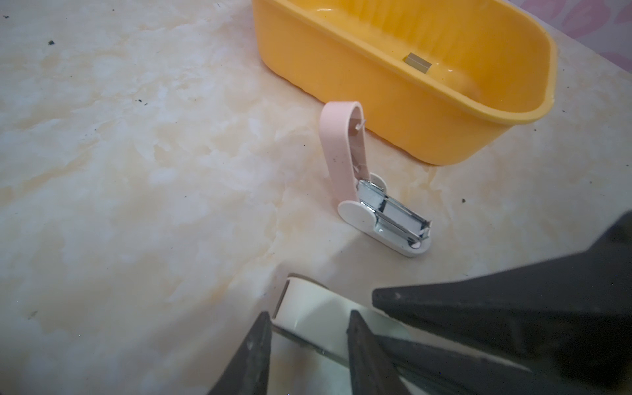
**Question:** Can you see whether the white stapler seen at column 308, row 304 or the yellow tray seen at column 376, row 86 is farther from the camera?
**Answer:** The yellow tray, it's more distant.

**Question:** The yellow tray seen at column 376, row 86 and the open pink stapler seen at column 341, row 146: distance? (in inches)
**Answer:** ~2.9 inches

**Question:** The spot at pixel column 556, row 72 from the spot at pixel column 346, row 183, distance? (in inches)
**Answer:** Around 6.9 inches.

